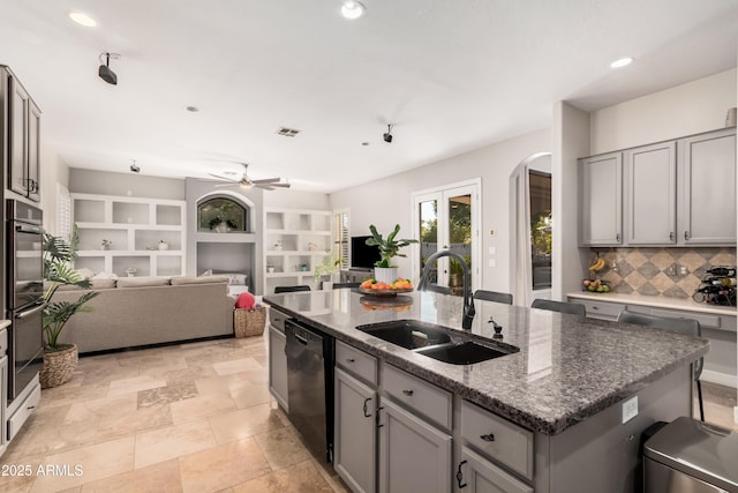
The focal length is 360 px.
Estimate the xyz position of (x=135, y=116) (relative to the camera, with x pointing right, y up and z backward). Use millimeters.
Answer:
(-2609, 1456, -4035)

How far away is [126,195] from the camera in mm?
7375

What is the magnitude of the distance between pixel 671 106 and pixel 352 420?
408cm

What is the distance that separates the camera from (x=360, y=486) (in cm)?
171

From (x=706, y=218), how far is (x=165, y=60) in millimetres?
4706

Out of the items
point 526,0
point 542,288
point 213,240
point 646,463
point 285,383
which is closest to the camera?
point 646,463

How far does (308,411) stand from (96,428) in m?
1.70

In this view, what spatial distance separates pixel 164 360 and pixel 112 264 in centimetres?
428

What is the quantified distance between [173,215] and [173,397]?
5761mm

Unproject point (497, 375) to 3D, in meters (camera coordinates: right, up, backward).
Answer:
(0.41, -0.41, -1.15)

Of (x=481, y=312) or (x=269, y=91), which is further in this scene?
(x=269, y=91)

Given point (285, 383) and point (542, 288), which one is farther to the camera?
point (542, 288)

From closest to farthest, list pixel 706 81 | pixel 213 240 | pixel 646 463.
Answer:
pixel 646 463 < pixel 706 81 < pixel 213 240

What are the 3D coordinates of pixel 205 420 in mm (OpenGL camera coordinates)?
(-1242, -1325, -2748)

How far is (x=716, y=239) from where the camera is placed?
3074 mm

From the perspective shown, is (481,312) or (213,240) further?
(213,240)

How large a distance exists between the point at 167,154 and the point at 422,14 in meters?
4.92

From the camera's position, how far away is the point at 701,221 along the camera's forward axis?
3.16m

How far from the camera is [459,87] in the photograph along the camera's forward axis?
335 cm

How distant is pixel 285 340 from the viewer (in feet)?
8.34

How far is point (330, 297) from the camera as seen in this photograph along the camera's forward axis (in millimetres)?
2902

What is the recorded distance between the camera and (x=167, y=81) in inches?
126

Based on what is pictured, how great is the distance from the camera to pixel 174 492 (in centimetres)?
196
